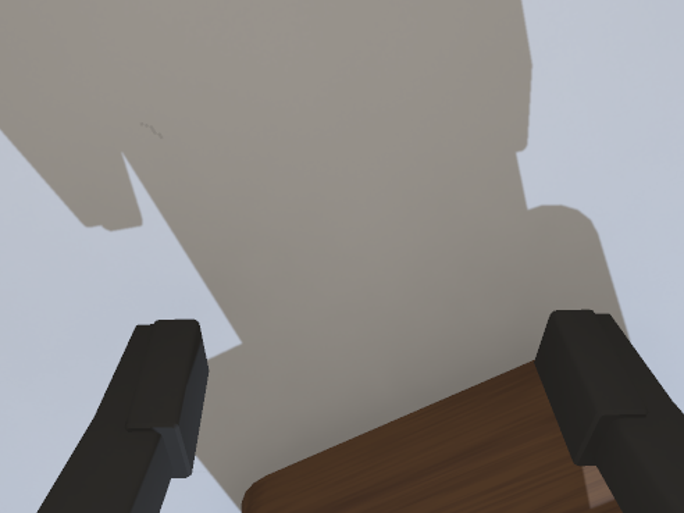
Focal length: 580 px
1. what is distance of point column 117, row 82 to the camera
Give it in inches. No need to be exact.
Approx. 4 inches.
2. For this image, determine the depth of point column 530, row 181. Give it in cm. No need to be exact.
Approx. 11 centimeters.
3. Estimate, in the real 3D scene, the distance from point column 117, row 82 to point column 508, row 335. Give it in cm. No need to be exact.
Approx. 9 centimeters.
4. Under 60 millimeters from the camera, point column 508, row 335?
No.
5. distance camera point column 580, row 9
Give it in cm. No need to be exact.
Approx. 9 centimeters.
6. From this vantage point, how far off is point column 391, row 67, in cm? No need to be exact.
Approx. 10 centimeters.
